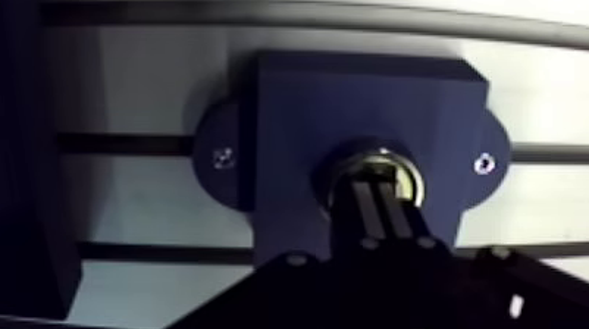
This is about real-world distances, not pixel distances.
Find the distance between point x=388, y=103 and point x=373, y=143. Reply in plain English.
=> Measured point to point, point x=388, y=103 and point x=373, y=143 are 0.5 inches apart.
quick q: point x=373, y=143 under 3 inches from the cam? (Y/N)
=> N
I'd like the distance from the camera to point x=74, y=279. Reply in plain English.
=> Point x=74, y=279 lies at roughly 8.2 inches from the camera.
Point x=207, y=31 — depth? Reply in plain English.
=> The distance from the camera to point x=207, y=31 comes out to 7.3 inches.
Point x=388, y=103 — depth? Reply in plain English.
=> The camera is separated from point x=388, y=103 by 6.9 inches.
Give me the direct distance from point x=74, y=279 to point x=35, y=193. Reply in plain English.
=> As the crow flies, point x=74, y=279 to point x=35, y=193 is 1.9 inches.
